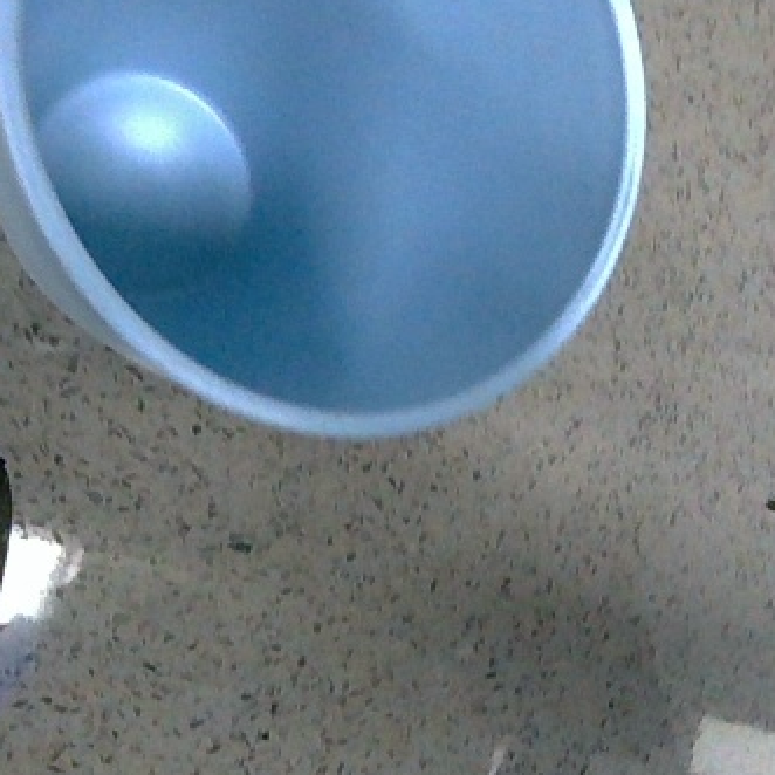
how far do I still have to push forward to be even with the cup at (335, 94)
Report lengths in m. A rough figure will do.
About 0.08 m.

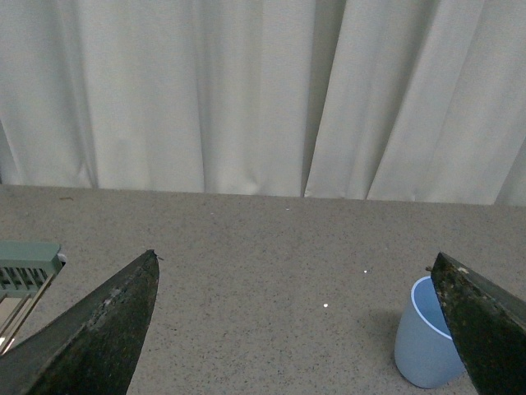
how far do I still have to push forward to be even with the blue cup at (422, 341)
Report lengths in m. A rough figure will do.
About 0.12 m.

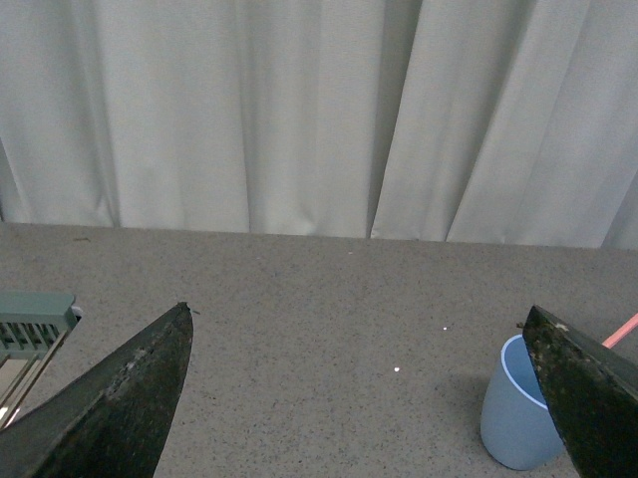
how far do I still have to push forward to be even with the cup at (513, 419)
Report lengths in m. A rough figure will do.
About 0.12 m.

